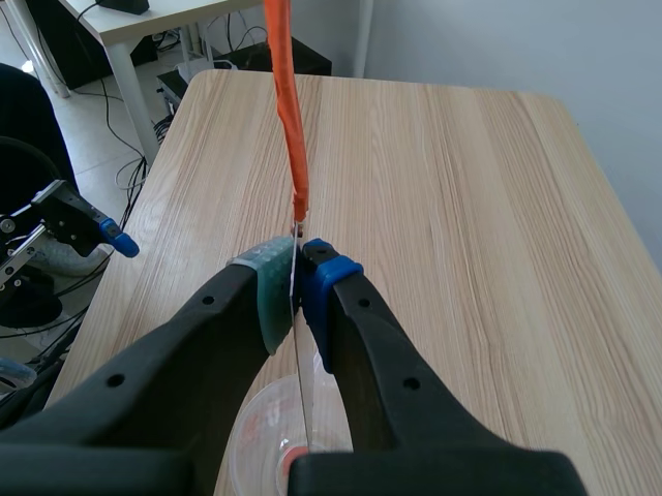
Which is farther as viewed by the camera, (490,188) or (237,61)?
(237,61)

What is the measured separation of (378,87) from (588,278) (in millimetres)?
414

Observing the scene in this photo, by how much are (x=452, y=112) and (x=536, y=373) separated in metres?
0.406

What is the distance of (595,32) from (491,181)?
0.516 meters

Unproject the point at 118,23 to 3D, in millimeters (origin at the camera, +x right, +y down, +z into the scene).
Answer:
(-404, -411, 736)

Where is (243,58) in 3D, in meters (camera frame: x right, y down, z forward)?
(-0.273, -0.545, 1.167)

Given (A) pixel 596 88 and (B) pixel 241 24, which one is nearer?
(A) pixel 596 88

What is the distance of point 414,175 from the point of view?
0.523 metres

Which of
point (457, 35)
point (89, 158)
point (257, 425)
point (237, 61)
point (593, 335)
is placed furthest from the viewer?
point (89, 158)

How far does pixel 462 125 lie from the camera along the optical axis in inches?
23.38

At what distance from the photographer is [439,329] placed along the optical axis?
0.391 m

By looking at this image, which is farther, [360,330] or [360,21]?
[360,21]

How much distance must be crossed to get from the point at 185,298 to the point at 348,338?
1.141ft

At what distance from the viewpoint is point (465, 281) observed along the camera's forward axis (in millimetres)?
427

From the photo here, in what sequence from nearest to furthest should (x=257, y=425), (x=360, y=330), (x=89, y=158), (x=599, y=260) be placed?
1. (x=360, y=330)
2. (x=257, y=425)
3. (x=599, y=260)
4. (x=89, y=158)

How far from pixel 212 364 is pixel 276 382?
0.192 metres

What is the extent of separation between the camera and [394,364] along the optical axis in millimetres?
69

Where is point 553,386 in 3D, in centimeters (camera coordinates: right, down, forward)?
(19.5, 12.8, 36.2)

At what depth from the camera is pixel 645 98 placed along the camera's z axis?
751mm

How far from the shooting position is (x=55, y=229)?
1.035ft

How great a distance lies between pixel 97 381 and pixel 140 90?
89.6cm

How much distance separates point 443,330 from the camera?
391 mm

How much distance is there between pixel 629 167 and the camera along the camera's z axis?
0.825 m
